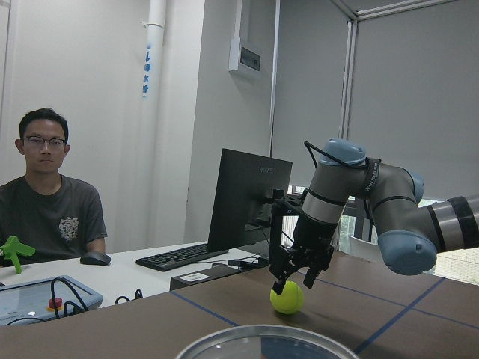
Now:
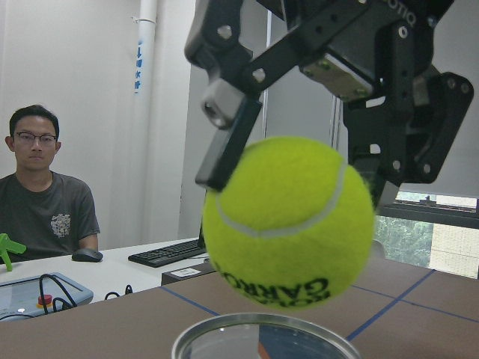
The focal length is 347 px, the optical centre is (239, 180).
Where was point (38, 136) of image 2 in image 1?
[47, 139]
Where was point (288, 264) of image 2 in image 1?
moved
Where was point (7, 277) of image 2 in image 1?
[16, 280]
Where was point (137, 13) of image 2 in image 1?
[146, 17]
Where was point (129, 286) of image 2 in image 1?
[138, 291]
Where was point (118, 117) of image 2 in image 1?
[126, 121]
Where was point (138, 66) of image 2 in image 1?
[146, 70]
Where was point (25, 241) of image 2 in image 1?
[34, 243]
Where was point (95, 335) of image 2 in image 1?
[107, 340]
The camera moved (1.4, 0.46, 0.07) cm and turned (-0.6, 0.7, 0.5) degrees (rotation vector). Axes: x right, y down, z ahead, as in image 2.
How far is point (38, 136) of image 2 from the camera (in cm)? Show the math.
In image 1: (47, 139)
Lens distortion: small
Without the rotation = (47, 139) rotated by (0.6, -0.7, -0.5) degrees = (41, 137)
Shift in x = 41 − 38 = 3 px, too small to triangulate
Estimated depth ≈ 140.5 cm
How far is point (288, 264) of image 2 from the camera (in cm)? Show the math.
In image 1: it moved, so can't triangulate
Estimated depth ≈ 12.8 cm
